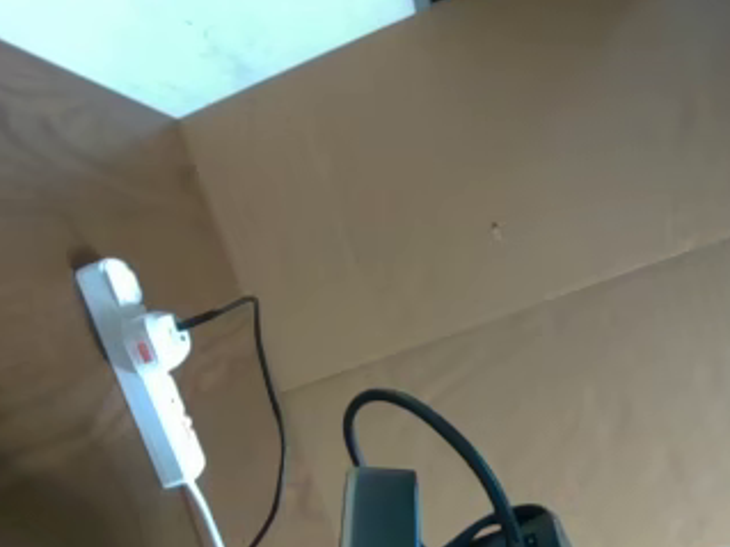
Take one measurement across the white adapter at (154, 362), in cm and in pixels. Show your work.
Physical span ~ 20.6 cm
Endpoints: (110, 260), (201, 470)
Span in the image = sqrt((201 - 110)**2 + (470 - 260)**2) = 229 px
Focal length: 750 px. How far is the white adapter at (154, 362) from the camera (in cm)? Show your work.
Depth = focal length * physical span / span in the image = 750 * 20.6 / 229 = 67.5 cm
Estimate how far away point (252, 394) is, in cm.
98.6
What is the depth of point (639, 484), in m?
1.022
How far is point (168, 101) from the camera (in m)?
0.978
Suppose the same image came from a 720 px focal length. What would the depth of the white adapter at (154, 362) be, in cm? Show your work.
Depth = focal length * physical span / span in the image = 720 * 20.6 / 229 = 64.8 cm
